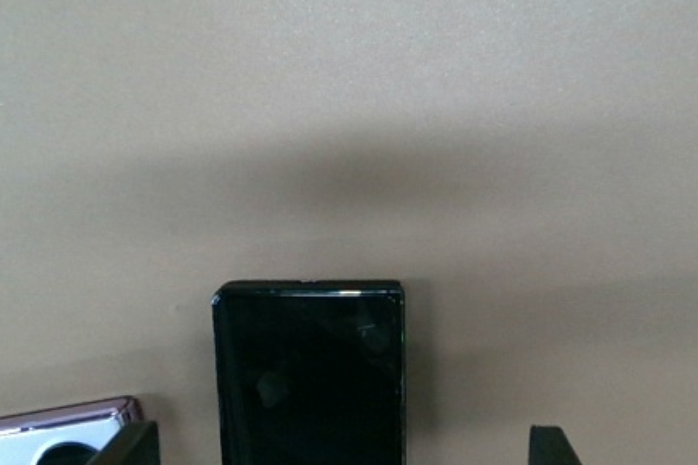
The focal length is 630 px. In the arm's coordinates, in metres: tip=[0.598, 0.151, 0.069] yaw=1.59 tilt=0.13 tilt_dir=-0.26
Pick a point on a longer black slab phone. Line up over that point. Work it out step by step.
Longer black slab phone: at (310, 352)
Going straight down, the gripper lands at: (363, 333)
Error right in the picture ≈ -0.020 m
Error up in the picture ≈ -0.007 m
Picture right, in the arm's axes = (cos(yaw), sin(yaw)) = (cos(1.59), sin(1.59)) = (-0.019, 1.000)
Picture up, in the arm's axes = (-sin(yaw), cos(yaw)) = (-1.000, -0.019)
Move = error right × picture right + error up × picture up = -0.020 × (-0.019, 1.000) + (-0.007) × (-1.000, -0.019) = (0.007, -0.020) m
Target = tip + move = (0.598, 0.151) + (0.007, -0.020) = (0.605, 0.131) m
Distance to move = √(0.007² + (-0.020)²) = 0.021 m
Lined up before the move (within 0.02 m)? 0.021 ≥ 0.02, so no
